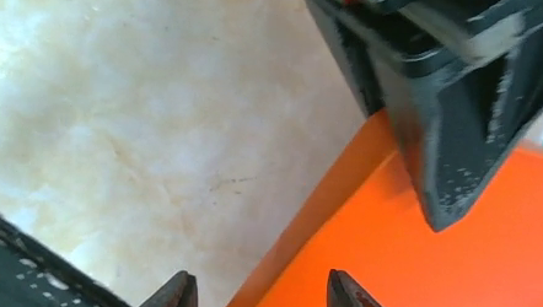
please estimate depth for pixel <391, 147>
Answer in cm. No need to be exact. 16 centimeters
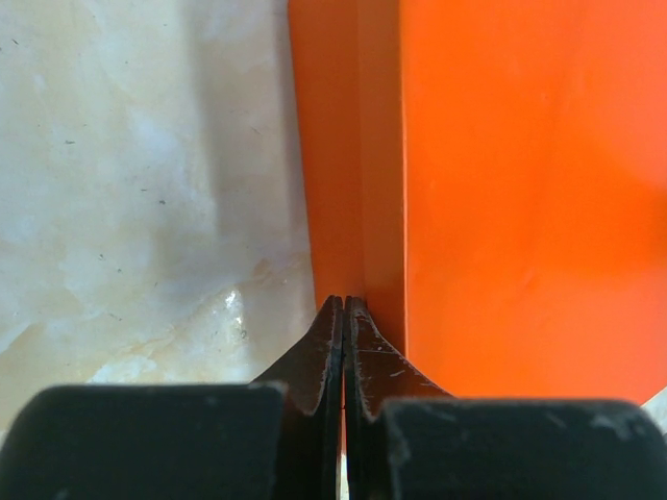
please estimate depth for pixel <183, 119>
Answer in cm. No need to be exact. 14 centimeters
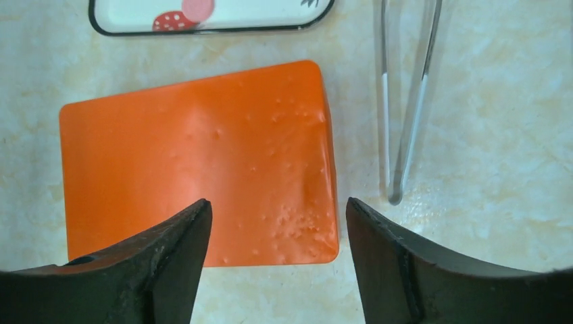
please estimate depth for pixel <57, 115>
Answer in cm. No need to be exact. 44 centimeters
